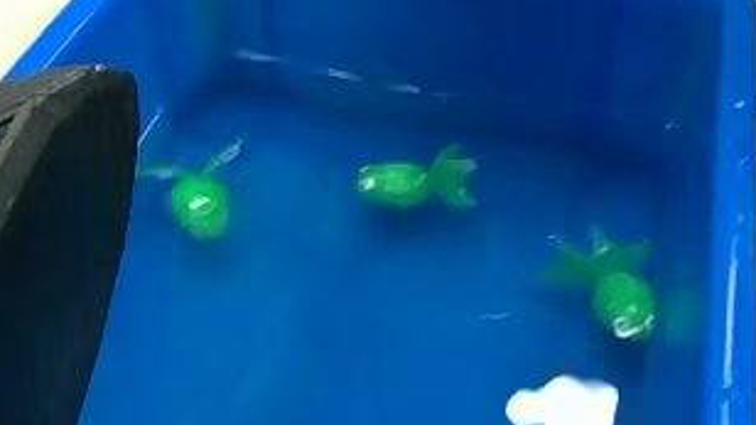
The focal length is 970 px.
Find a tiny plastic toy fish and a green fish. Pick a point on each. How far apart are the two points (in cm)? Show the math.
Tiny plastic toy fish: pixel (197, 202), depth ≈ 30.3 cm
Green fish: pixel (398, 187), depth ≈ 31.1 cm
Offset in the image plane ≈ 6.3 cm
Depth offset = 31.1 - 30.3 = 0.8 cm
Straight-line distance = √(offset in the image plane² + depth offset²) = √(6.3² + 0.8²) = 6.4 cm
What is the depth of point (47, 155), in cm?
7.1
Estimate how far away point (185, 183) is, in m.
0.310
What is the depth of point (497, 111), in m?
0.333
